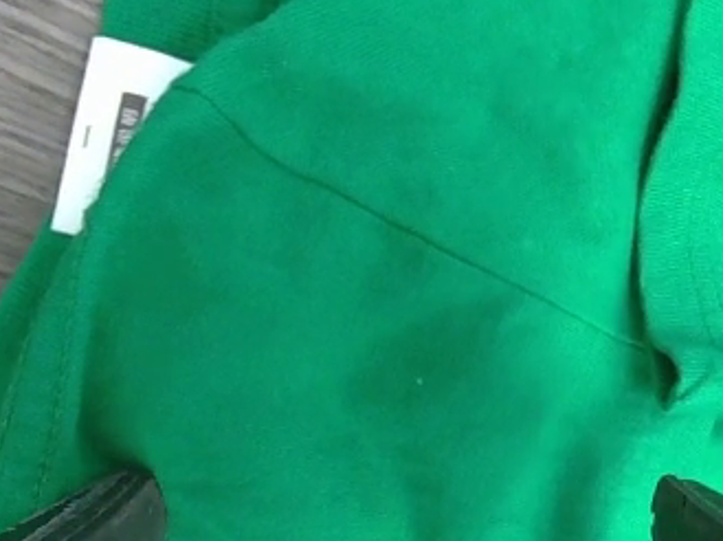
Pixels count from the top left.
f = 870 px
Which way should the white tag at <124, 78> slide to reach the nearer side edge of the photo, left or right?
Left
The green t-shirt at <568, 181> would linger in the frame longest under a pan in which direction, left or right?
Right
